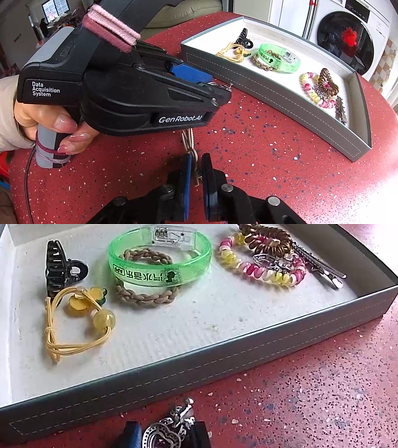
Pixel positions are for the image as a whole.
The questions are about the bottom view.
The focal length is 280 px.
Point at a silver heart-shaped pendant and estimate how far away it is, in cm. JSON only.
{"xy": [163, 439], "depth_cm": 12.6}
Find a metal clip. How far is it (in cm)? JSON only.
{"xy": [321, 269], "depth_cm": 19.6}
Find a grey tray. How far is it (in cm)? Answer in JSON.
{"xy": [91, 407], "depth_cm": 11.9}
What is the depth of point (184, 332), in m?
0.164
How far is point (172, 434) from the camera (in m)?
0.126
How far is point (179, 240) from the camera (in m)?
0.207
